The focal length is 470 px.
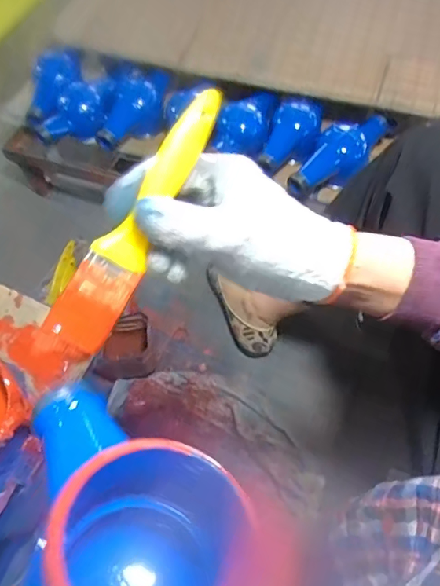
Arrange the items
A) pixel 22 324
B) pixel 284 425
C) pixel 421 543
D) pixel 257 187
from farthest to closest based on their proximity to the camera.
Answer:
pixel 284 425 > pixel 22 324 > pixel 421 543 > pixel 257 187

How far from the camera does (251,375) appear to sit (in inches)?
30.14

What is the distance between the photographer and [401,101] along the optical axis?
2.648ft

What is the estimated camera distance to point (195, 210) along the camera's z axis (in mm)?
273

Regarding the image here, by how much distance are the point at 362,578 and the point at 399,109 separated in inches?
28.92

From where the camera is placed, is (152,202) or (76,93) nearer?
(152,202)

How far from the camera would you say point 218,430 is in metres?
0.702

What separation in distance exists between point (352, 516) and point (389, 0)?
80.3 cm

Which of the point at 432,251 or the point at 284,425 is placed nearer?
the point at 432,251

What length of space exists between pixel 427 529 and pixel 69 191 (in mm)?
851

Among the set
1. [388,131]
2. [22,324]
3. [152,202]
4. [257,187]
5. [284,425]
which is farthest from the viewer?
[388,131]

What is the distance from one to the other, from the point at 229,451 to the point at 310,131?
0.543 m

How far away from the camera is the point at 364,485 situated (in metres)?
0.653

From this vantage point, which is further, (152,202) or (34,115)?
(34,115)

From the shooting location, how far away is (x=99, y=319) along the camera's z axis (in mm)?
269

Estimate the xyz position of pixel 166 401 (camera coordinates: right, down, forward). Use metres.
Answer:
(-0.083, 0.170, 0.729)

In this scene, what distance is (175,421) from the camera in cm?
71.7

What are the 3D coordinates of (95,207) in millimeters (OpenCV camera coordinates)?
(-260, -178, 972)

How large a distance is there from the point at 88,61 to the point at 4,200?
33.8 centimetres

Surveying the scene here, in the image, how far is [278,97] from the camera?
83.1 centimetres

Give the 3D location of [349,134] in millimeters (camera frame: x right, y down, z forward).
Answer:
(209, -256, 755)

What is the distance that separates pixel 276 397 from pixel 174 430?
0.550ft

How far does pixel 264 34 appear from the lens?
2.911ft
